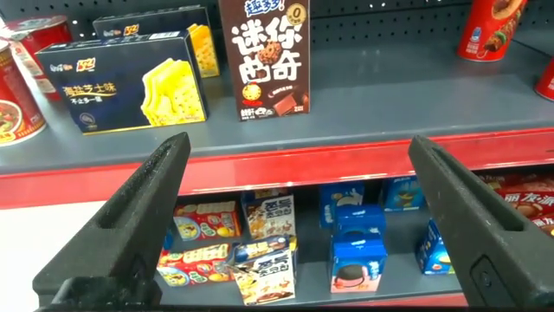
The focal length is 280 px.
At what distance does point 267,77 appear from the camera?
0.308 meters

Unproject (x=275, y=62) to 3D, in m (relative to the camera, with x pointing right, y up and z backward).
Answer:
(-0.001, 0.103, -0.300)

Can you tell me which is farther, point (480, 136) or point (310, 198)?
point (310, 198)

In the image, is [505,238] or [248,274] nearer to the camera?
[505,238]

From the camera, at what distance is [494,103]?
0.337m

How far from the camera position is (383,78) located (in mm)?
407

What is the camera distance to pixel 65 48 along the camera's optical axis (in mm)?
284

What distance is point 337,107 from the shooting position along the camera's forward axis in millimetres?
352

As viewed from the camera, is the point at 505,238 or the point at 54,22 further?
the point at 54,22

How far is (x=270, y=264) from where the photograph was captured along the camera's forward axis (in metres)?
0.491

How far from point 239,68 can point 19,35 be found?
0.293 metres

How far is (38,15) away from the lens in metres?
0.452

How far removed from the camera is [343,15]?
0.482m

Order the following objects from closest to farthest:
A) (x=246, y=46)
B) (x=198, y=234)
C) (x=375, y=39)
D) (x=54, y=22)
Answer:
(x=246, y=46) → (x=54, y=22) → (x=375, y=39) → (x=198, y=234)

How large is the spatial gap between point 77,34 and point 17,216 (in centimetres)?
31.8

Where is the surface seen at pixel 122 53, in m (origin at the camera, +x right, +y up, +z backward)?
(-0.157, 0.109, -0.286)

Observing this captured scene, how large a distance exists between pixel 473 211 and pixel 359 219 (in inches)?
19.95

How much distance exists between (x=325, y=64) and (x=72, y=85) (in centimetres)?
34.5

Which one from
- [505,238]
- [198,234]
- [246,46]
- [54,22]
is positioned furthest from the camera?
[198,234]

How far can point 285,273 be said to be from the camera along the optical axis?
1.680ft

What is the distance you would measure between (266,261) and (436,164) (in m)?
0.424

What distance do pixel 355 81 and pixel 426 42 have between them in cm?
21.1

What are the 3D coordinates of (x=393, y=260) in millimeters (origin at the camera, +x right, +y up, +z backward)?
(253, -217, -612)
